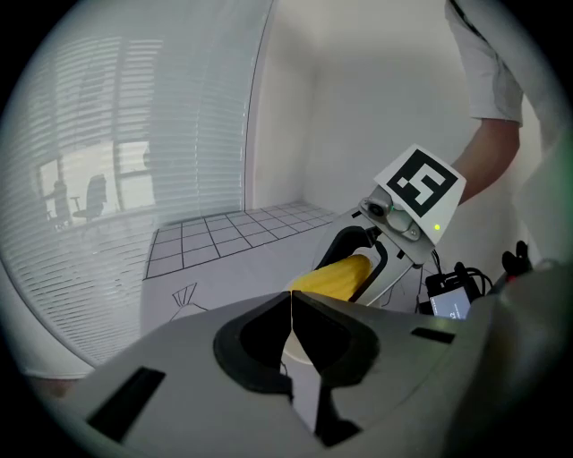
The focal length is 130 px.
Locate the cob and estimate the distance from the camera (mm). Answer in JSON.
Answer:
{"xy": [336, 275], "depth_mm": 138}

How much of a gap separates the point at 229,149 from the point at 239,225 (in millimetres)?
251

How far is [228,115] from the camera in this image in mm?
326

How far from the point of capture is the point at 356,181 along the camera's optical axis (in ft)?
1.47

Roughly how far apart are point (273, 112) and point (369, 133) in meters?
0.34

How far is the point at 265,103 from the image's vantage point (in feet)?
1.18

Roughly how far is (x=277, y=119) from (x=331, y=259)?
1.674 feet

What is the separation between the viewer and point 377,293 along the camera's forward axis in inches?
4.47

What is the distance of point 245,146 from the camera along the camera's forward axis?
1.305 ft

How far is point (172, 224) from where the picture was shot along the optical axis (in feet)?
1.09

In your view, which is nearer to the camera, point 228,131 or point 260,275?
point 260,275

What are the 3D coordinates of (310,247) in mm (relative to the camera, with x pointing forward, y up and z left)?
(303, -45, -53)

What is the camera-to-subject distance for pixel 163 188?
291 millimetres

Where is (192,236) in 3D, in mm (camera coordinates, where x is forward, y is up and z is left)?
(290, -21, 230)

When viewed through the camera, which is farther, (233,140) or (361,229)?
(233,140)

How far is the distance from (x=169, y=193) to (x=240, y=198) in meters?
0.23

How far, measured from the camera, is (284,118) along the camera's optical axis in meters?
0.43

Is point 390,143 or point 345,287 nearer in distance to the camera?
point 345,287
